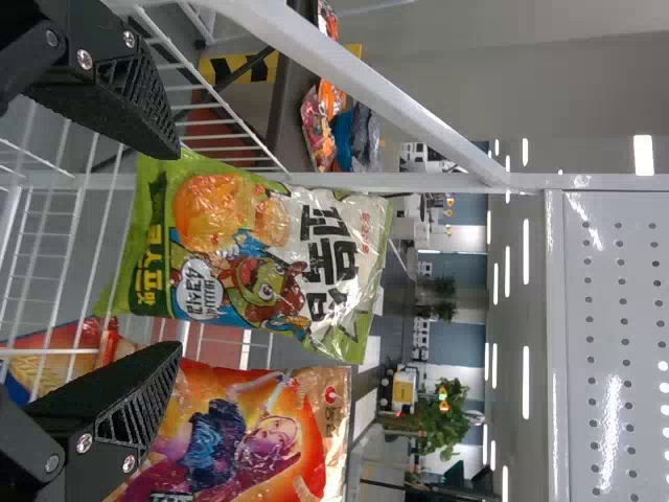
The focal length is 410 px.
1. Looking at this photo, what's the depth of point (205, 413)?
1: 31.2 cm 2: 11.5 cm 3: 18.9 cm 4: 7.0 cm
1
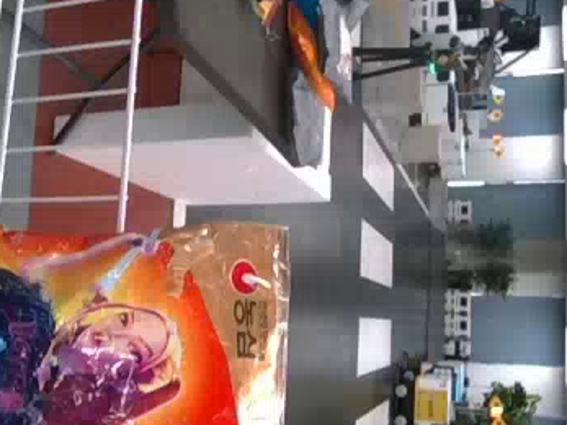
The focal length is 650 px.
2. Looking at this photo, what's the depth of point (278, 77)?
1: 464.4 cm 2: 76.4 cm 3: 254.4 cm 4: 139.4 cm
4
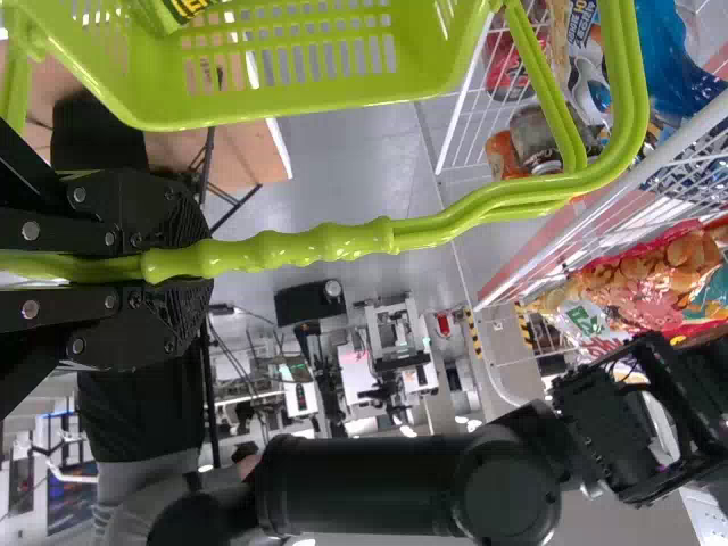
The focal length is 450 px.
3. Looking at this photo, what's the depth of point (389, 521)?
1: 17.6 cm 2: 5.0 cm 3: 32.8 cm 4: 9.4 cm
3
